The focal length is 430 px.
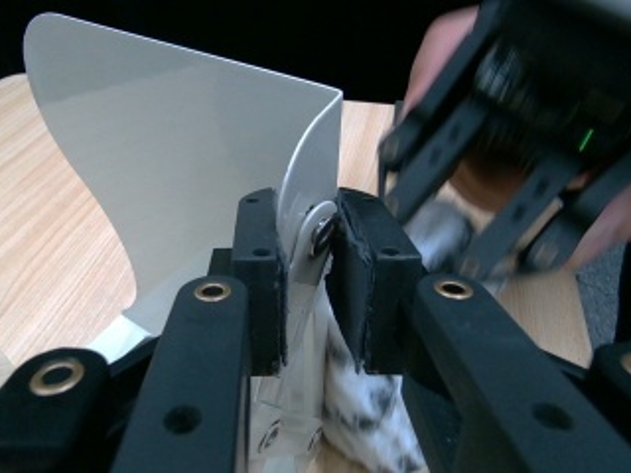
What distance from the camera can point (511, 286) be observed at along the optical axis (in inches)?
10.60

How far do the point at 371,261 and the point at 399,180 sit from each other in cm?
7.4

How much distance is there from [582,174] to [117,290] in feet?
0.812

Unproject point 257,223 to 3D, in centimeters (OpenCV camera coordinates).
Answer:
(-1.3, -0.3, 9.1)

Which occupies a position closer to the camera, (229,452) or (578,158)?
(229,452)

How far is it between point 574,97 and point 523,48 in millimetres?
22

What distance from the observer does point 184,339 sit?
0.202 feet

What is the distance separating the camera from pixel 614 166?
0.430 ft

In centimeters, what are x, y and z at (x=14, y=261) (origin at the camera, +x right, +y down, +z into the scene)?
(-20.9, 1.7, 27.9)

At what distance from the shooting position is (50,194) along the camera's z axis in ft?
1.087

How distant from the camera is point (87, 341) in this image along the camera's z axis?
234mm

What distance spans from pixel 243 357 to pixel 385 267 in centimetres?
3.2

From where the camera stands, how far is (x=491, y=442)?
0.053 m

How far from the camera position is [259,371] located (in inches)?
3.30

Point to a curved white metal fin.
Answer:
[186, 168]

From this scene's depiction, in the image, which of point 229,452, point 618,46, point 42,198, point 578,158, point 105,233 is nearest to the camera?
point 229,452

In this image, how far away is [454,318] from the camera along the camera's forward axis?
69 millimetres

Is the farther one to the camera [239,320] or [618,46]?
[618,46]
